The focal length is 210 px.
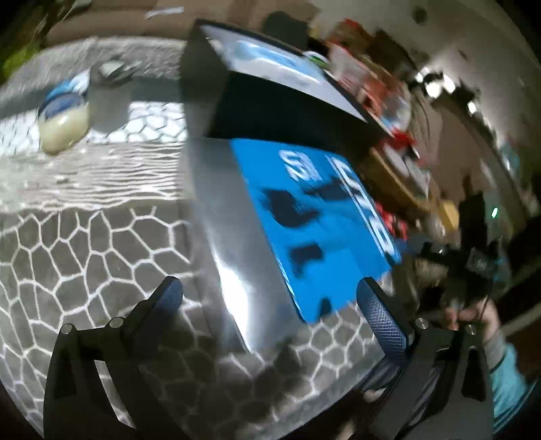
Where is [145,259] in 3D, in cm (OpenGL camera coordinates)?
(-9.4, -3.1, -13.7)

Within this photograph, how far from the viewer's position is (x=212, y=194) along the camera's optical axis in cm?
14.0

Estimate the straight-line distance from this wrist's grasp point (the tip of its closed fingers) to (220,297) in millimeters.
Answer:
35

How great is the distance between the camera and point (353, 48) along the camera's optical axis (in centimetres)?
140.6

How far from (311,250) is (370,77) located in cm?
53.4

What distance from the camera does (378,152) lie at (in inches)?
14.14

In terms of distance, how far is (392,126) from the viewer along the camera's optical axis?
0.514m

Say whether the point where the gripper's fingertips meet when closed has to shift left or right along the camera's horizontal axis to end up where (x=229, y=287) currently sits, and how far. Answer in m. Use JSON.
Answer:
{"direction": "left", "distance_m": 0.022}

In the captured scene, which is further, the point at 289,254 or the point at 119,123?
the point at 119,123

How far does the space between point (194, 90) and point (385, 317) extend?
0.931 feet

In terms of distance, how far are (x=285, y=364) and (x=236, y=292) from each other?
8.9 cm

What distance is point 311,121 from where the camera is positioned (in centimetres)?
23.2

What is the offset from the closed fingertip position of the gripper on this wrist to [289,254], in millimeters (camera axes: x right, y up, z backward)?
(14, 10, -12)

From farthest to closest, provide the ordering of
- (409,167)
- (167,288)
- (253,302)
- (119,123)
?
(409,167) → (119,123) → (253,302) → (167,288)

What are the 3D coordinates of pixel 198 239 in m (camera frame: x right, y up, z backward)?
(-0.049, -0.014, -0.137)

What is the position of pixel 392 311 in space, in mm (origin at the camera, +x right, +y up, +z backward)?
(53, -40, -72)

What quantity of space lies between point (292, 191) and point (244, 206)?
5.3cm

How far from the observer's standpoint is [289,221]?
0.523ft

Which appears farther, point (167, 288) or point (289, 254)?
point (289, 254)

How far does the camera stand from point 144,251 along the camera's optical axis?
13.9cm

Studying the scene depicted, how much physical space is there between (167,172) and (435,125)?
148.8 cm

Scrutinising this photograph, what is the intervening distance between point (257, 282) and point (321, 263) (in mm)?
57

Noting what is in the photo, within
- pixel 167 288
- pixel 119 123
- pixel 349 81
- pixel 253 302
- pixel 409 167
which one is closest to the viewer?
pixel 167 288

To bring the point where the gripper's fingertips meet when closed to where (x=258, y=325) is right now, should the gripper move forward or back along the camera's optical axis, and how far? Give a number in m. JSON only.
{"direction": "back", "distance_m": 0.024}

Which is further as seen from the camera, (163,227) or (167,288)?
(163,227)

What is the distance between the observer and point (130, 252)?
0.133 m

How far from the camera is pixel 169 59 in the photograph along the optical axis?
1.030 ft
